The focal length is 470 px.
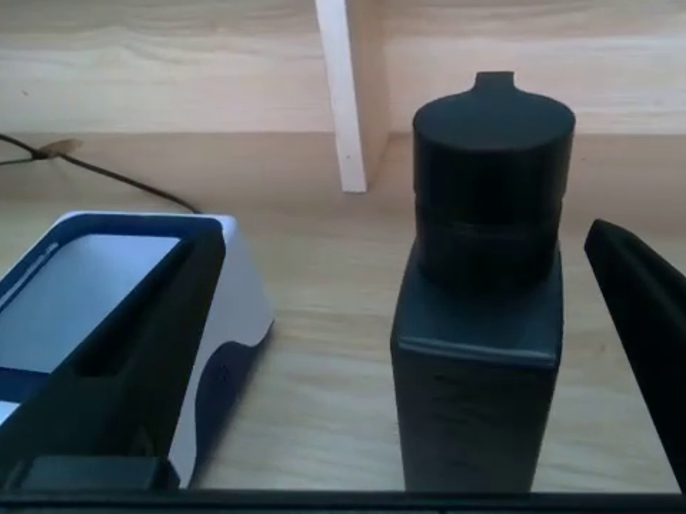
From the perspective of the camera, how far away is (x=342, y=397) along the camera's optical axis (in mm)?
218

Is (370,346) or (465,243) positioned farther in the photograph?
(370,346)

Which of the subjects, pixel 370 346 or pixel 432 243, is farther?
pixel 370 346

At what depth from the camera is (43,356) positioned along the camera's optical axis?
0.581ft

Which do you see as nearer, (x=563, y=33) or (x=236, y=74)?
(x=563, y=33)

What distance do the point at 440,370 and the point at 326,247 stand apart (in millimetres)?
213

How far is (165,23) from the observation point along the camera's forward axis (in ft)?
1.376

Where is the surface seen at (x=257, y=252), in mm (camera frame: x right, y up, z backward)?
(-56, 3, -309)

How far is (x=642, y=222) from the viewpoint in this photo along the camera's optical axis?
0.278m

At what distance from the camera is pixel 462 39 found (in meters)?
0.357

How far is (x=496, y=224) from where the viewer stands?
8.6cm

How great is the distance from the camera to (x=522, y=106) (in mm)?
89

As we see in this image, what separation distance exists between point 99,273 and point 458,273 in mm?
169

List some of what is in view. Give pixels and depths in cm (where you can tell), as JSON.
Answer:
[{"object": "blue-rimmed window", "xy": [76, 329]}, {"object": "round black cap", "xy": [492, 179], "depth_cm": 8.0}]

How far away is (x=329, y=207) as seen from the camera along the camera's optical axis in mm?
336

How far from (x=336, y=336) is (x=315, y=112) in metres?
0.246

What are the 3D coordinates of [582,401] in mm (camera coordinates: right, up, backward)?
(108, -66, -201)
